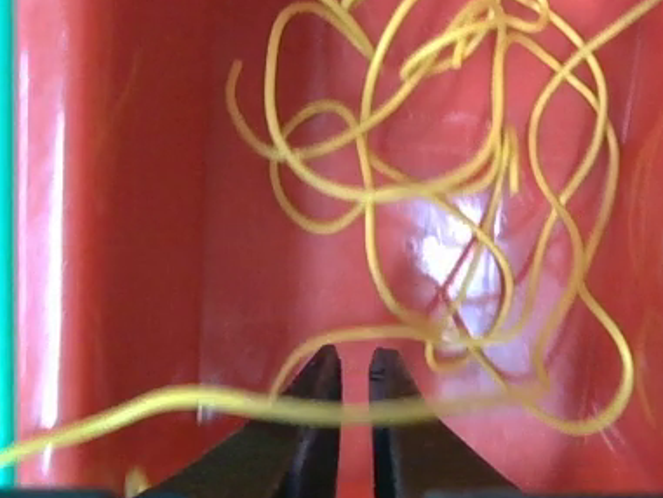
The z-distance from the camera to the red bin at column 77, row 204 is 0.108 m.
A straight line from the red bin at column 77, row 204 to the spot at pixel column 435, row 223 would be 0.094 m long.
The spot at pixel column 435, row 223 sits 0.179 m from the camera.
